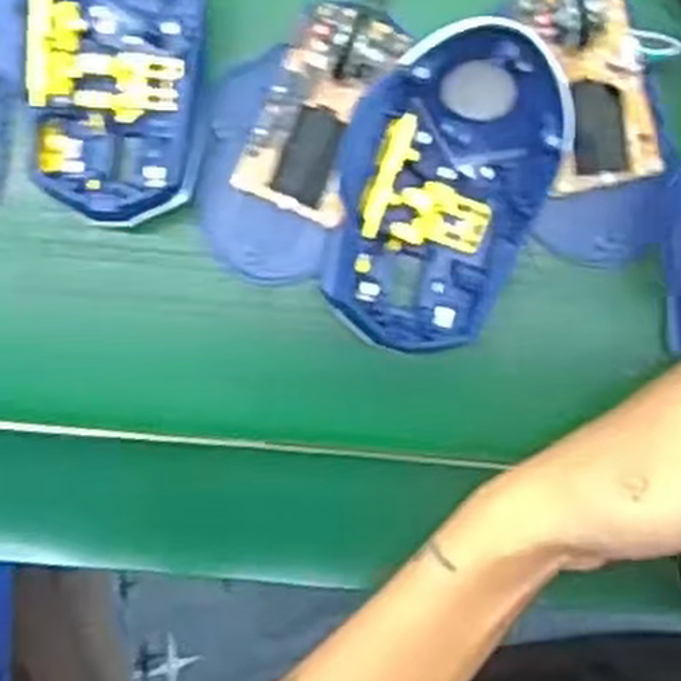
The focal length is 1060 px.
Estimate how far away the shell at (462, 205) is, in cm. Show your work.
Opposite edges: (515, 21), (363, 338)
Actual size ≈ 12.8 cm
Size in pixels = √((515 - 363)² + (338 - 21)²) = 352 px
Depth = focal length · actual size / size in pixels = 1060 · 12.8 / 352 = 38.5 cm
